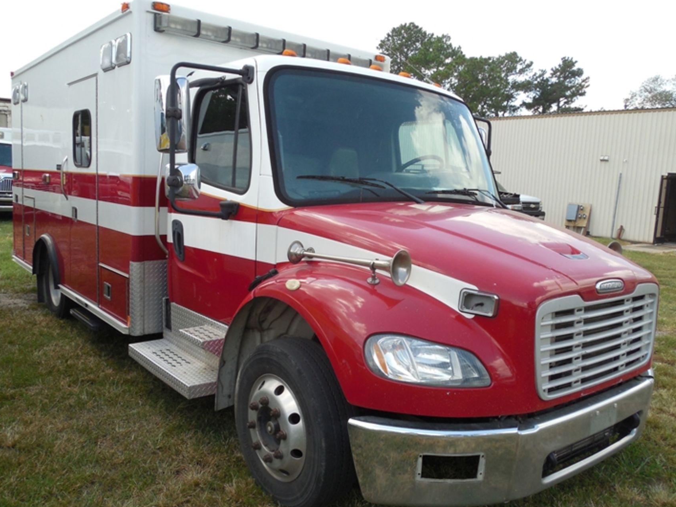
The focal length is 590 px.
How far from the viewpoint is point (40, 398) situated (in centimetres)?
436

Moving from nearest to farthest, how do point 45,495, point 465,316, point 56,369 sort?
point 465,316, point 45,495, point 56,369

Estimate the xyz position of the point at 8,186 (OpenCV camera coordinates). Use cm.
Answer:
(-931, -189, 1633)

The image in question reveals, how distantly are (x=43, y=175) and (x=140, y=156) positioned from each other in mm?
2599

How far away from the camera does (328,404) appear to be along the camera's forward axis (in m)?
2.70

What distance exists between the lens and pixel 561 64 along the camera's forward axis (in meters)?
58.2

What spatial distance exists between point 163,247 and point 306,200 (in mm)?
1624

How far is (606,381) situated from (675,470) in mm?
1272

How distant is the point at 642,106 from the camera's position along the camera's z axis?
67.4 m

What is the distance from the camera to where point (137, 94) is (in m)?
4.30

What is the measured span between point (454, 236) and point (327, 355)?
2.76 feet

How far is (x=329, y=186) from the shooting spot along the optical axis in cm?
343

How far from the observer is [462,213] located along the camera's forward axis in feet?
11.2

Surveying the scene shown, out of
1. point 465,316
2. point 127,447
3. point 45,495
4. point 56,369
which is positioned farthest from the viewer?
point 56,369

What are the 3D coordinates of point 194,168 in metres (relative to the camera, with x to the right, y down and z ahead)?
(-0.81, -0.48, 3.29)

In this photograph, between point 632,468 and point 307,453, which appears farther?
point 632,468

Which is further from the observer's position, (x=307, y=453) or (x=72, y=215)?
(x=72, y=215)

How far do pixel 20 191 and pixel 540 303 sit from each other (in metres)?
6.95

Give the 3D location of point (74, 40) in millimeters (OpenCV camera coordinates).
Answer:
(-2411, -1949, 5296)

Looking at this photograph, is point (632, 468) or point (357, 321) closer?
point (357, 321)

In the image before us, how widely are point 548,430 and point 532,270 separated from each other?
69cm

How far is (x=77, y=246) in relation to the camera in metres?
5.63

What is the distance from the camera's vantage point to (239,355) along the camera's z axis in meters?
3.52
